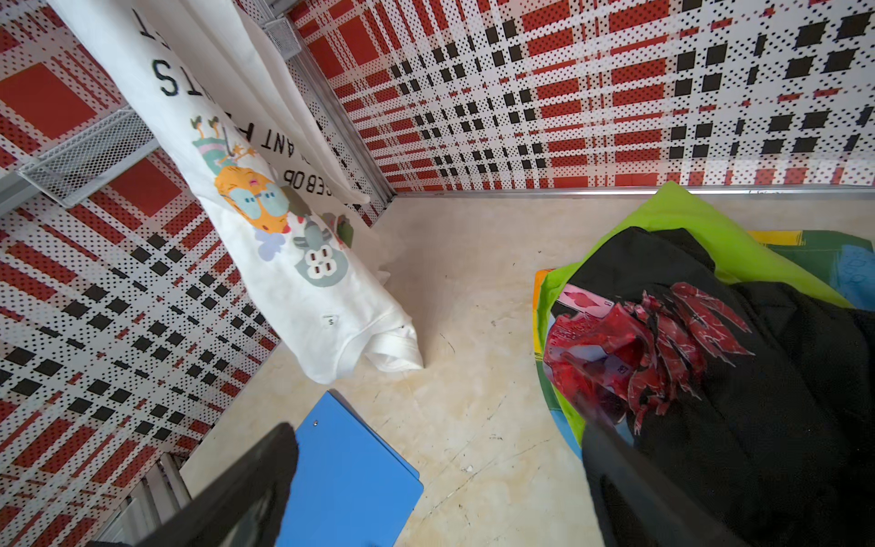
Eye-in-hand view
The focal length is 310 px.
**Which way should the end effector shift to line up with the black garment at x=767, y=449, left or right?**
Right.

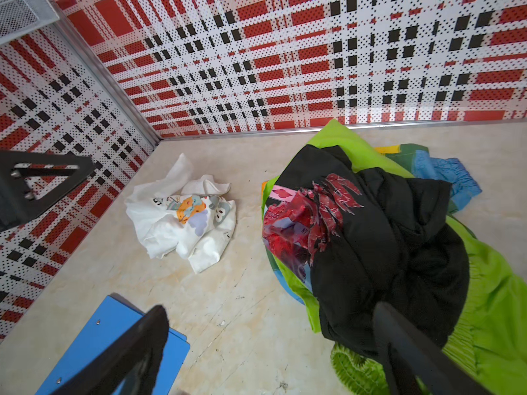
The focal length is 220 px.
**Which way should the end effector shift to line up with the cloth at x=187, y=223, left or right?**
Left.

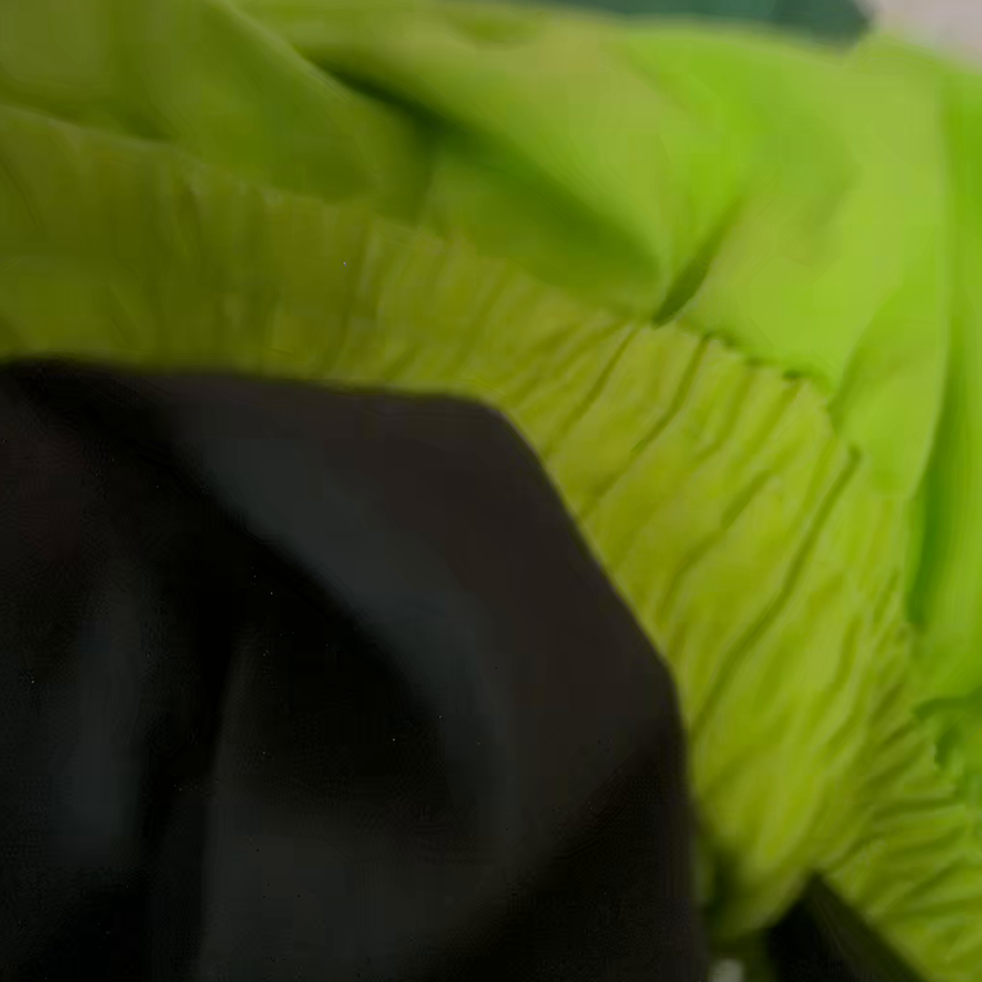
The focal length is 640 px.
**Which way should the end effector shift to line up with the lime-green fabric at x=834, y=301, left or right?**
Right.

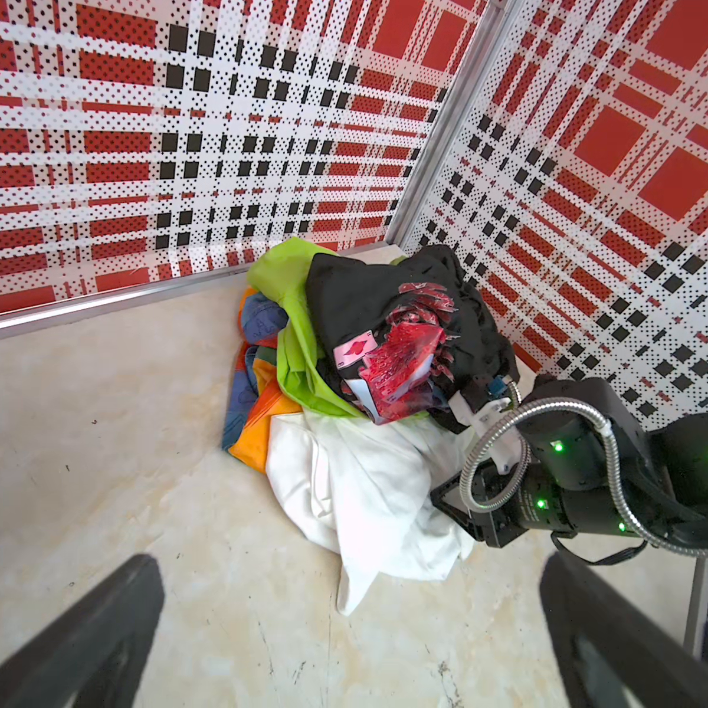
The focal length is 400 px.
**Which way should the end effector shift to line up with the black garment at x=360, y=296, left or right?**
Right.

